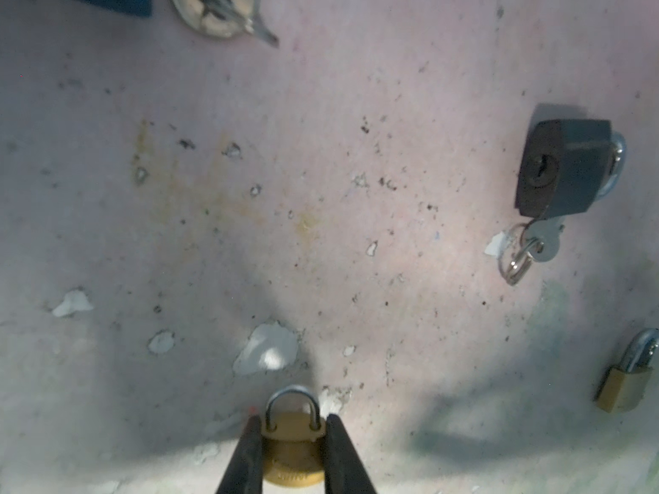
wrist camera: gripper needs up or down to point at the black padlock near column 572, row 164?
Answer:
Up
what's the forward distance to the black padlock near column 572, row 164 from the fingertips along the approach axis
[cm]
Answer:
About 4.2 centimetres
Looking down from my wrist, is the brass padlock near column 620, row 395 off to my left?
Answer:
Nope
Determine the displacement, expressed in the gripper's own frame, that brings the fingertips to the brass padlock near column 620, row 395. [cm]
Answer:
Right: 20.6 centimetres, down: 5.9 centimetres and forward: 6.0 centimetres
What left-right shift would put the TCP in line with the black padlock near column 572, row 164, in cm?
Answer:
Right: 10.0 centimetres
